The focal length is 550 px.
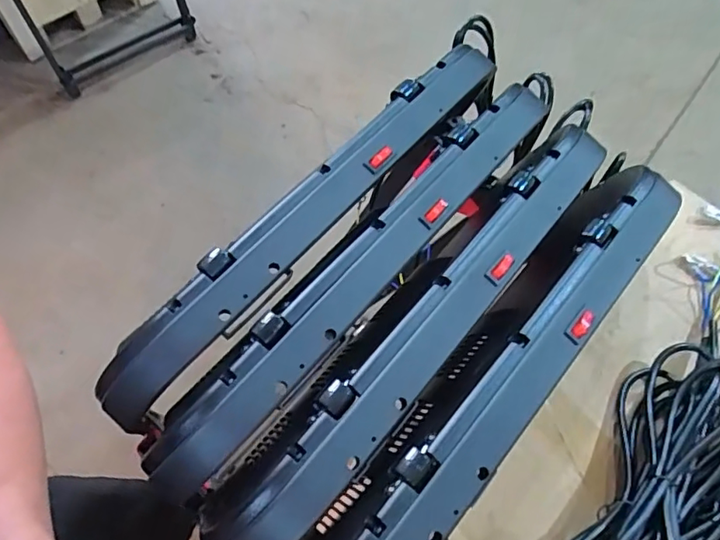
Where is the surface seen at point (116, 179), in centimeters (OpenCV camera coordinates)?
(-77.1, -28.8, 169.7)

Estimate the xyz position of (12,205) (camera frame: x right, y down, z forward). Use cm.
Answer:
(-111.8, -20.7, 170.7)

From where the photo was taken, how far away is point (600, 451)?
48.1cm

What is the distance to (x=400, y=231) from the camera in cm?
42.8

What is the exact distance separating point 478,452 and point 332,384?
106 mm

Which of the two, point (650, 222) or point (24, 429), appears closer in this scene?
point (24, 429)

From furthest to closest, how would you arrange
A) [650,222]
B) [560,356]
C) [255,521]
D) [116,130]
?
[116,130] → [650,222] → [560,356] → [255,521]

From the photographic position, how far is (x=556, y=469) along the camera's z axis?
0.47m

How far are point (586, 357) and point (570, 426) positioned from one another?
0.215 feet

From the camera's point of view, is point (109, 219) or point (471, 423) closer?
point (471, 423)

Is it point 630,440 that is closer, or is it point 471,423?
point 471,423

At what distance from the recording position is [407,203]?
1.439 feet

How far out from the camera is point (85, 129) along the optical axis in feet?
5.82

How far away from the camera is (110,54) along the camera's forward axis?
6.563 feet

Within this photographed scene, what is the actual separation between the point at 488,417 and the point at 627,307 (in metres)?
0.24

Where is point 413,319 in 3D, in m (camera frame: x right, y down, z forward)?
(0.039, 0.036, 0.398)

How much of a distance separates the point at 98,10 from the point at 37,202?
78.1cm

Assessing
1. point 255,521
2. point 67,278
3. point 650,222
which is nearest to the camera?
point 255,521

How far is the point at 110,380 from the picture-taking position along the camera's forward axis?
393 millimetres

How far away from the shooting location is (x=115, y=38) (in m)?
2.02

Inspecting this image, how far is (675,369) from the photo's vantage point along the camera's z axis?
1.624 feet

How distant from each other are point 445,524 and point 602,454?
207 mm

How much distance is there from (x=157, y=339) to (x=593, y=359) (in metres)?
0.38
